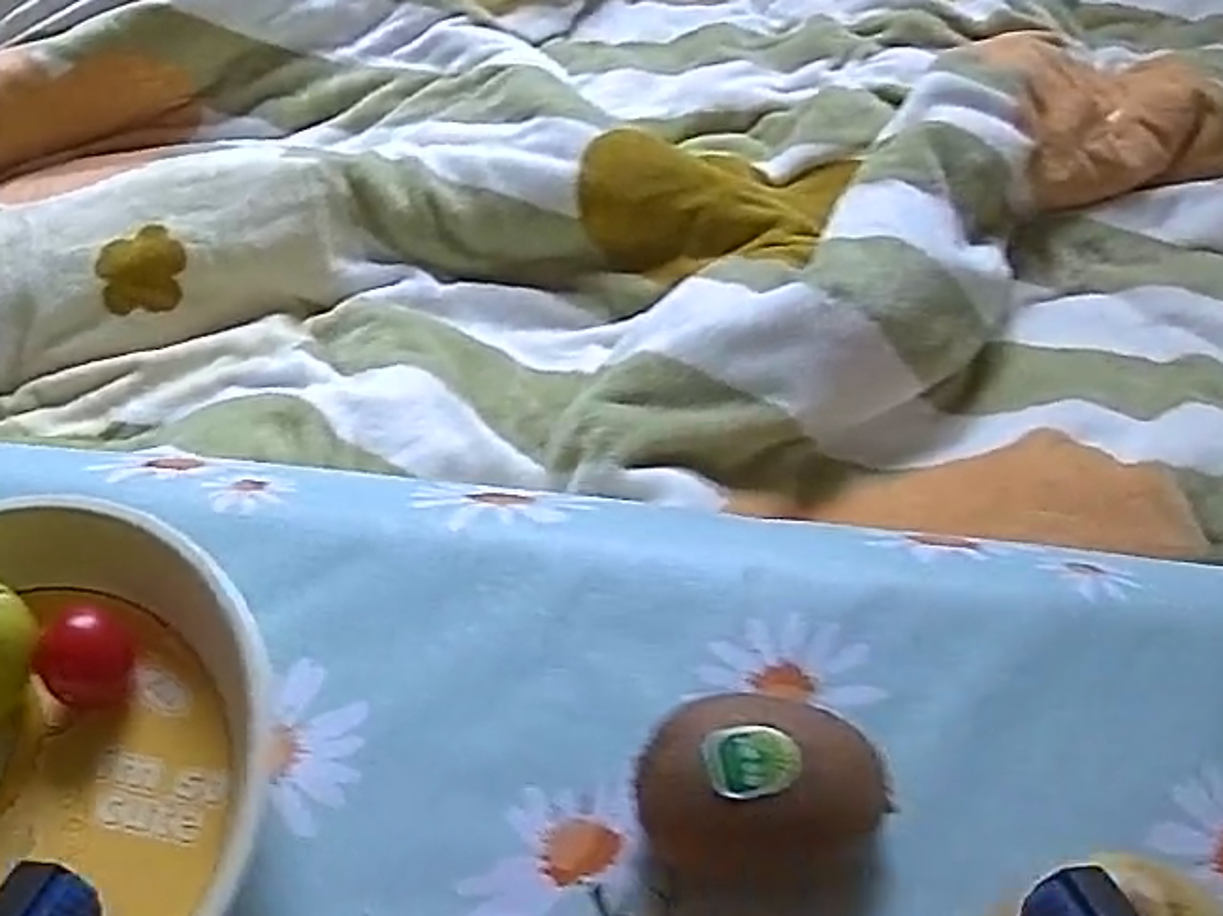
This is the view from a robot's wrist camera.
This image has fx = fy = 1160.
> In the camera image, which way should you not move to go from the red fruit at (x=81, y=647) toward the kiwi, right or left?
left
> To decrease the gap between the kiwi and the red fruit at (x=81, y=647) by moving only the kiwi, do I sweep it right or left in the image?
left
